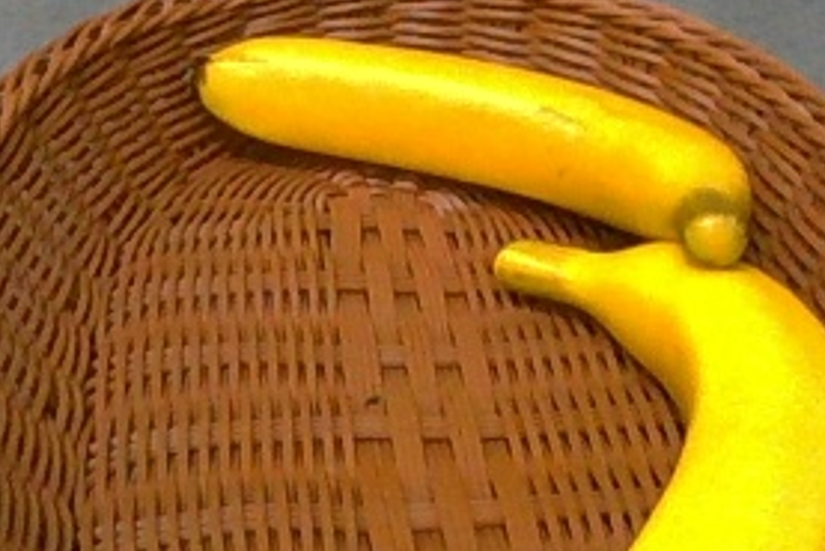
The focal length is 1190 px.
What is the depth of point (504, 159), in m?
0.369
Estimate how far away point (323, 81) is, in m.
0.389
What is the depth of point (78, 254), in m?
0.354
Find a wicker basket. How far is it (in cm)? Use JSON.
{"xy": [278, 492], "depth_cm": 28.7}
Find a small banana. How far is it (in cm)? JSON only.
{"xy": [576, 147], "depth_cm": 35.4}
